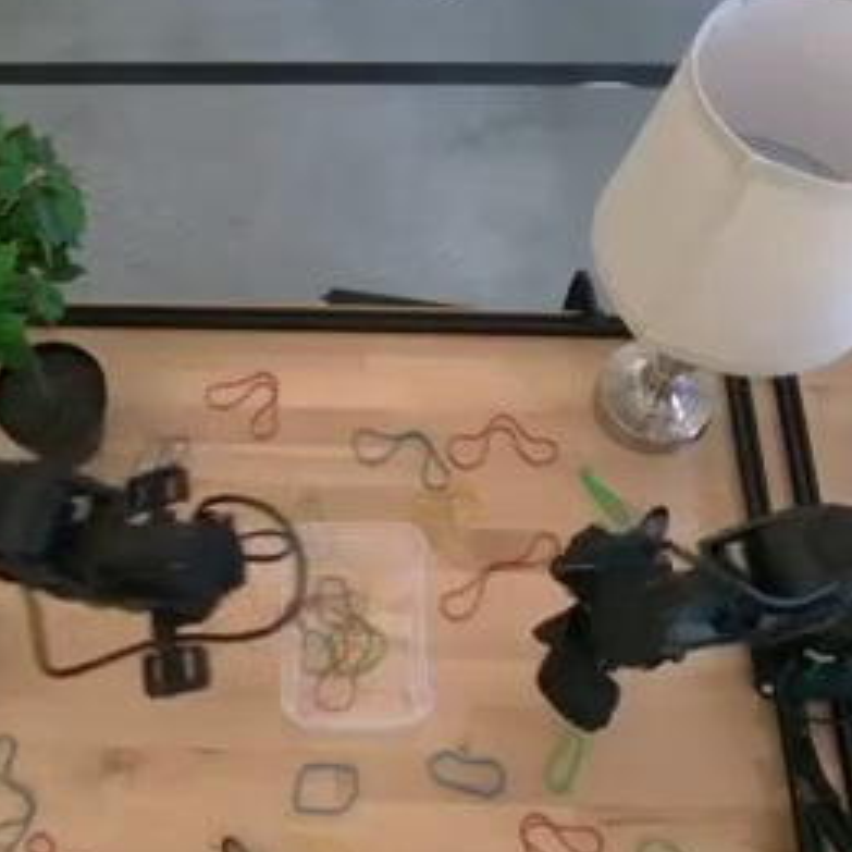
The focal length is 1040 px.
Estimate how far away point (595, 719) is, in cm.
78.8
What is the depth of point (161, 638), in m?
0.811
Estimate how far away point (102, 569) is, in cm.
69.9
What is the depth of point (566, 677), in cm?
78.1
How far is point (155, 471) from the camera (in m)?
0.840
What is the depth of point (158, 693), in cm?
79.9
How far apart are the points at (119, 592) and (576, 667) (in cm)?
34.5
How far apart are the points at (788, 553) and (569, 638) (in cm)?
19.6
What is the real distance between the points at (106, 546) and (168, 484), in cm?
14.7
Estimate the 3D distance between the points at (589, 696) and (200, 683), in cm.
29.5
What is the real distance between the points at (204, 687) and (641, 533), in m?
0.385
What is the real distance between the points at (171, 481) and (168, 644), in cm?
13.0
